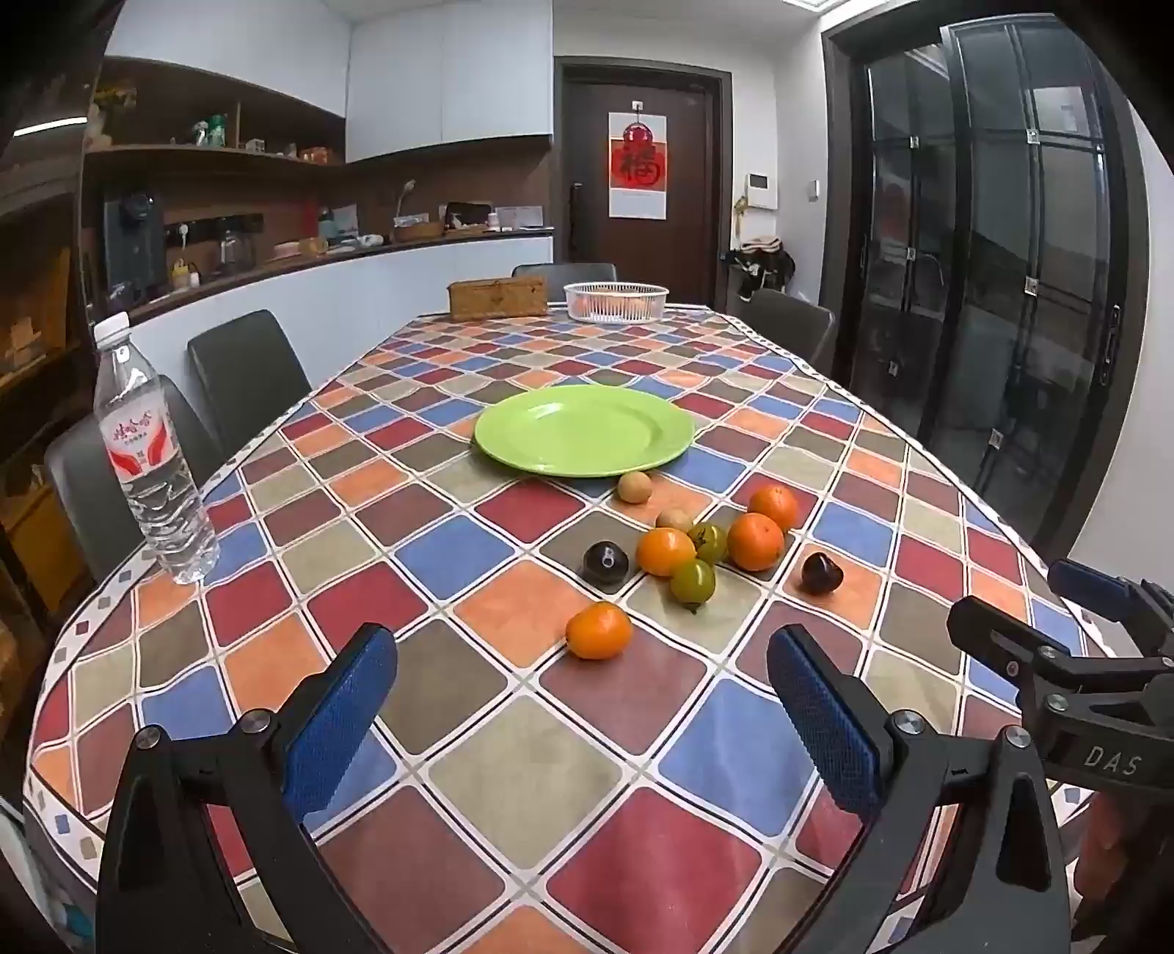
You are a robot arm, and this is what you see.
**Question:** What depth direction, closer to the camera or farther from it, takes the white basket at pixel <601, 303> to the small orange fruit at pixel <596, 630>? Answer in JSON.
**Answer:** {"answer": "closer"}

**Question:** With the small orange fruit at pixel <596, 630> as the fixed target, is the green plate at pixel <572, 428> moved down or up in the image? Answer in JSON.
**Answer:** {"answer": "down"}

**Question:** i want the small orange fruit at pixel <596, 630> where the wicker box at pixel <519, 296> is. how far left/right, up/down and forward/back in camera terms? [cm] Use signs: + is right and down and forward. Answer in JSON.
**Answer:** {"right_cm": -16.6, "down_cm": -58.4, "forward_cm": 83.5}

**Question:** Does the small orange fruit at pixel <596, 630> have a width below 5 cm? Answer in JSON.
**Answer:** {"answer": true}

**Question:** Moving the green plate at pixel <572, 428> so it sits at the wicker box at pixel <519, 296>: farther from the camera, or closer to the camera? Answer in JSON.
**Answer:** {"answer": "farther"}

